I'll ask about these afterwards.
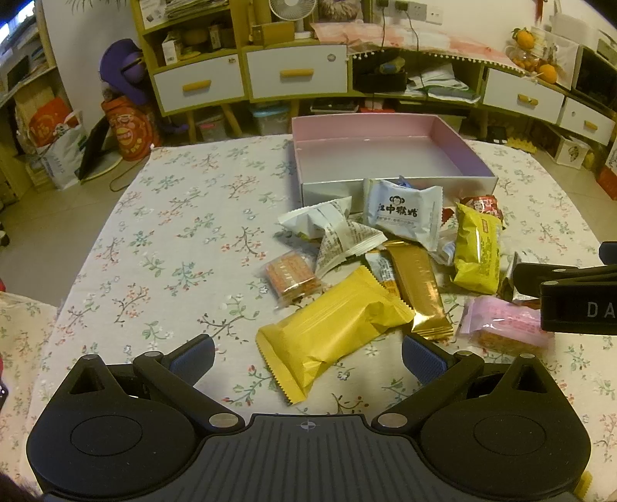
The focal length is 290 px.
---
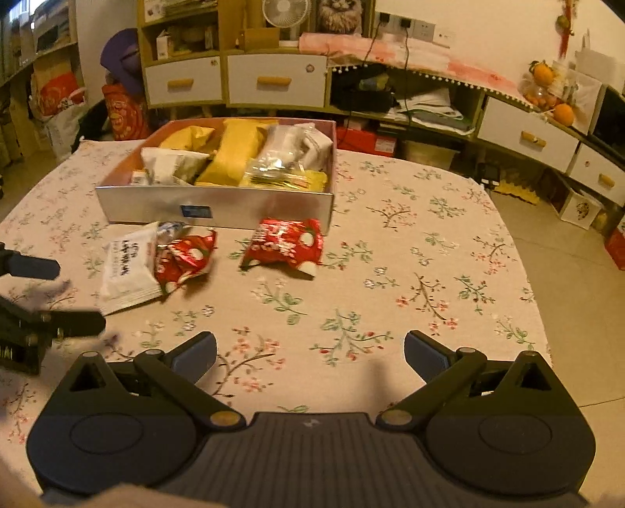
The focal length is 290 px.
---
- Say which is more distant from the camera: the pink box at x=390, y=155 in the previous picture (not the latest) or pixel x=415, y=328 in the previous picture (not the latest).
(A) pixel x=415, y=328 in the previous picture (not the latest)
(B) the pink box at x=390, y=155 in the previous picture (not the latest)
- B
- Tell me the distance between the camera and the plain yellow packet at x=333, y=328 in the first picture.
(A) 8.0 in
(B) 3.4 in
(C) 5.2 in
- A
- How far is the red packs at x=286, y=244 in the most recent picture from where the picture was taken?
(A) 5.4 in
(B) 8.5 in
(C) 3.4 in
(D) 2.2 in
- B
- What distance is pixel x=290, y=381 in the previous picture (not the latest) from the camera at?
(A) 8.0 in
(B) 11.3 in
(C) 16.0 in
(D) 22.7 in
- A
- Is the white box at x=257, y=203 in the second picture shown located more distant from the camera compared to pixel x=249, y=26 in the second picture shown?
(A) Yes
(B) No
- B
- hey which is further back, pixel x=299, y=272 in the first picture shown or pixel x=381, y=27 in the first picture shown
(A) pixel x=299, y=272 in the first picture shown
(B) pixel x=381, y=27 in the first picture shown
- B
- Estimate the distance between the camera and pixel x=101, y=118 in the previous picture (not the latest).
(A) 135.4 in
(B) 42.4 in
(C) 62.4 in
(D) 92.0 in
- B
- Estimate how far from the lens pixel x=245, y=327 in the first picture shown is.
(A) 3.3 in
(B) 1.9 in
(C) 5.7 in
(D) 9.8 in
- D
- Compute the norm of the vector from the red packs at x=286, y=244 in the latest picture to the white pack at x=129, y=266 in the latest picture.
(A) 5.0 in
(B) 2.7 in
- A
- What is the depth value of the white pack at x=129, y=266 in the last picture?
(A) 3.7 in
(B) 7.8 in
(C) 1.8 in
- B
